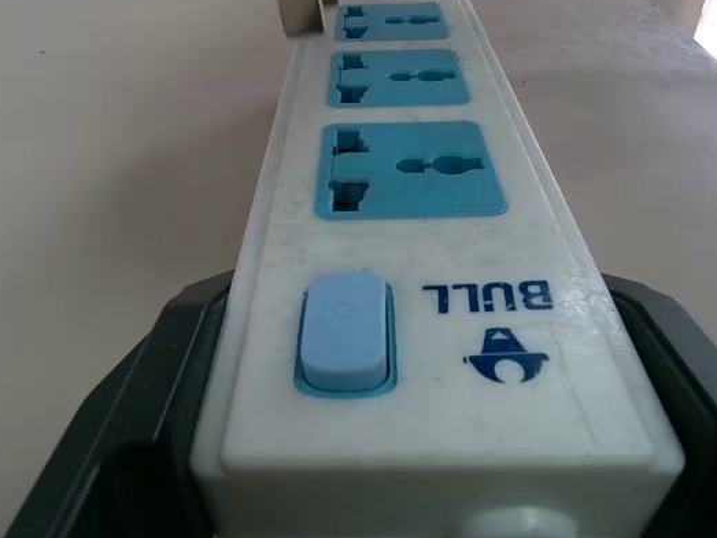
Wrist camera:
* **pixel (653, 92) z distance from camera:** 0.19 metres
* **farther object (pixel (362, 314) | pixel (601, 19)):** Pixel (601, 19)
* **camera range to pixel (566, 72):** 0.20 metres
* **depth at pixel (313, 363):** 0.06 metres
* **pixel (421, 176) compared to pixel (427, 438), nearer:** Pixel (427, 438)
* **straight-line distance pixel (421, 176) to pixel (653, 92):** 0.14 metres
